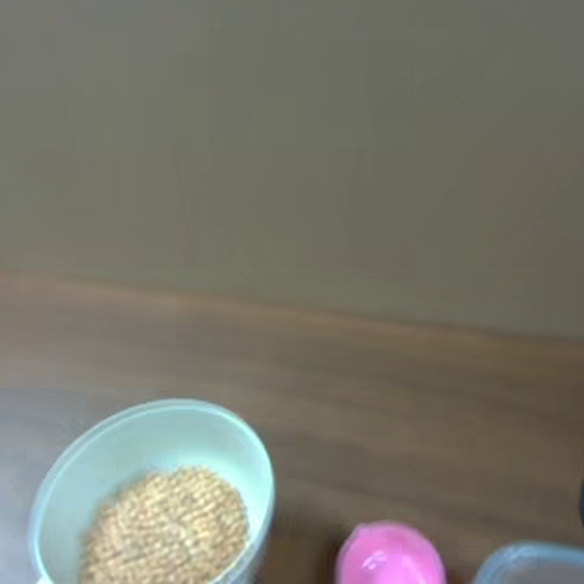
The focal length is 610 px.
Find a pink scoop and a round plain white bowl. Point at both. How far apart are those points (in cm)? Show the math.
Pink scoop: pixel (385, 554), depth: about 45.0 cm
Round plain white bowl: pixel (177, 432), depth: about 50.1 cm
Difference across the image: about 18.0 cm
Depth difference = 50.1 - 45.0 = 5.1 cm
Distance = sqrt(difference across the image^2 + depth difference^2) = sqrt(18.0^2 + 5.1^2) = 18.7 cm
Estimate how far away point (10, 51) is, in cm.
64.3
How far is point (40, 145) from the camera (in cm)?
70.9
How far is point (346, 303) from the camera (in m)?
0.714
